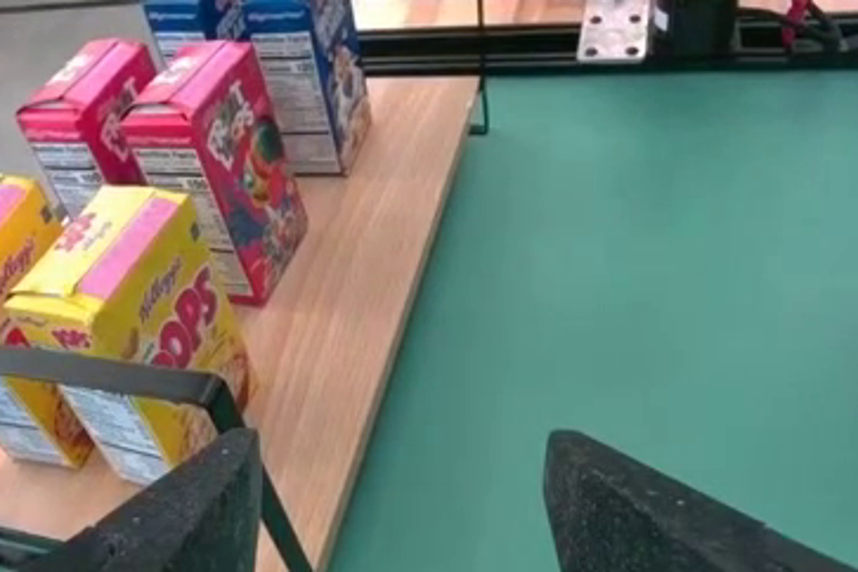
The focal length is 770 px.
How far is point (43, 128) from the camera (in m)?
0.380
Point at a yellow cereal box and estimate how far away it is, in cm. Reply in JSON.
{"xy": [117, 299], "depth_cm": 27.2}
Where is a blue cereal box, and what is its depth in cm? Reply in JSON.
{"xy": [299, 13], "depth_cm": 42.0}
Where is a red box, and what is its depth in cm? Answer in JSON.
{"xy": [199, 124], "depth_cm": 35.1}
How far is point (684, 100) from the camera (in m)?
0.554
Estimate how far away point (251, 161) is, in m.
0.395
